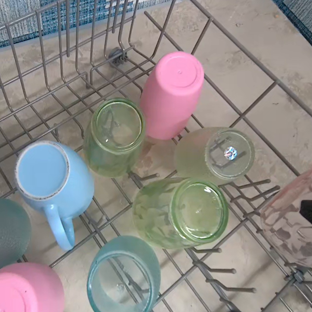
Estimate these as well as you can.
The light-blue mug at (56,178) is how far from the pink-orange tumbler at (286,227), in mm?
255 millimetres
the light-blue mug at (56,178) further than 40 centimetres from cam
No
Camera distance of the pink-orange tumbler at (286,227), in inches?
12.9 inches
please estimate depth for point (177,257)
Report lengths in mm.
396 millimetres
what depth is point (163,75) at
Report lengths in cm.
33.6 centimetres
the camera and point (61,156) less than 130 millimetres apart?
No
